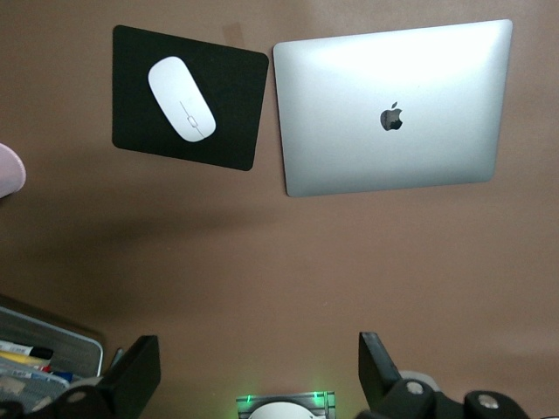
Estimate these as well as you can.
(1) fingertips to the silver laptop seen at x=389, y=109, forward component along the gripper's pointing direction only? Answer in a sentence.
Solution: Depth-wise, along the approach, the silver laptop seen at x=389, y=109 lies in front of the fingers by 30.9 cm.
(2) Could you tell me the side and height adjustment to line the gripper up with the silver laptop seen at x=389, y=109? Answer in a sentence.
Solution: The planar move that aligns the end effector with the silver laptop seen at x=389, y=109 is 15.4 cm right and 17.6 cm up.
